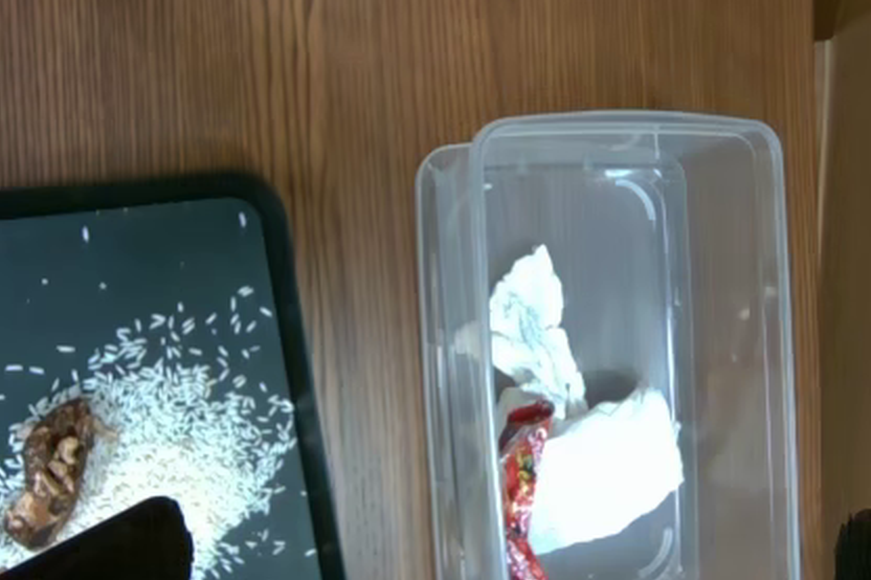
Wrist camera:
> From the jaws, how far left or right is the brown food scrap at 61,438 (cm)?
left: 21.7 cm
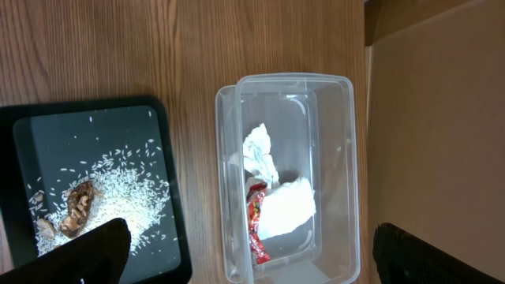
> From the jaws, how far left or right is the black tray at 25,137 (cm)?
left: 27.8 cm
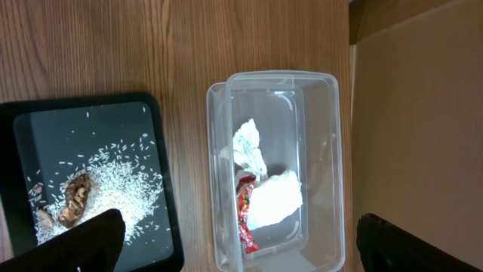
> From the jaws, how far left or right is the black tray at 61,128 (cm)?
left: 24.3 cm
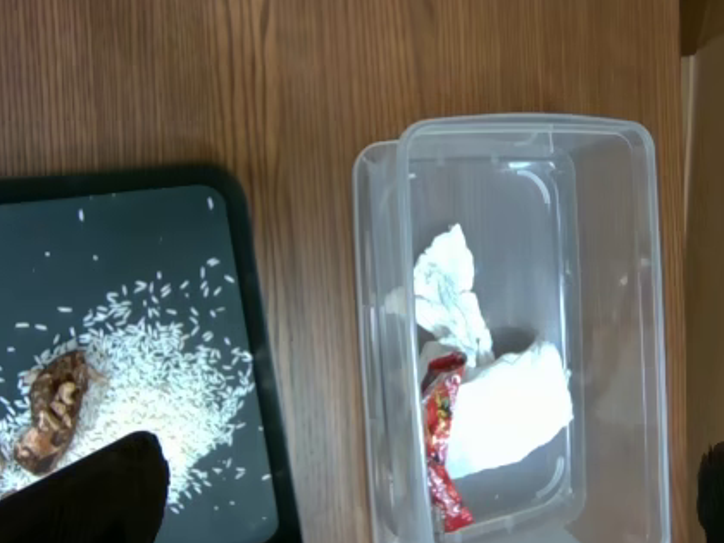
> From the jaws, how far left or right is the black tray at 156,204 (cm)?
left: 17.8 cm
